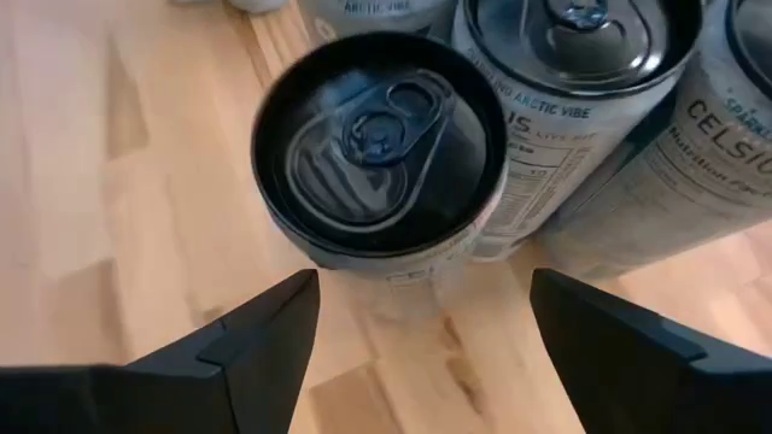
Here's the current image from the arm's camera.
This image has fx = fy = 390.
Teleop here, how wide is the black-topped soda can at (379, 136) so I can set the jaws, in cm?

5.4 centimetres.

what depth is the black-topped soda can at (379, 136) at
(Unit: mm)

83 millimetres.

